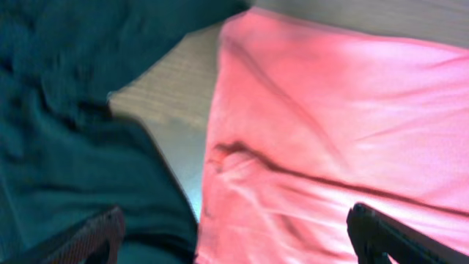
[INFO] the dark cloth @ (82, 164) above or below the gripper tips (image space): above
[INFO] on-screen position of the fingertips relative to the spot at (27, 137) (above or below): below
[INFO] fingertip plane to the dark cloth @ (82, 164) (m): 0.171
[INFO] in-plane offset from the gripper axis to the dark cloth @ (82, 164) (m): left by 0.188, down by 0.091
